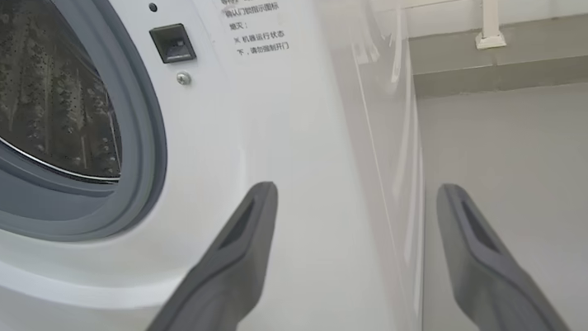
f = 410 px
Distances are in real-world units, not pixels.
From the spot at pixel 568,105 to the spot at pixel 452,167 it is 0.32 meters.
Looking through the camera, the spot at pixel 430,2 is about 0.89 meters away.
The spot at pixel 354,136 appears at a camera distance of 0.23 meters.
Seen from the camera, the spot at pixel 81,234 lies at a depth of 0.40 meters.
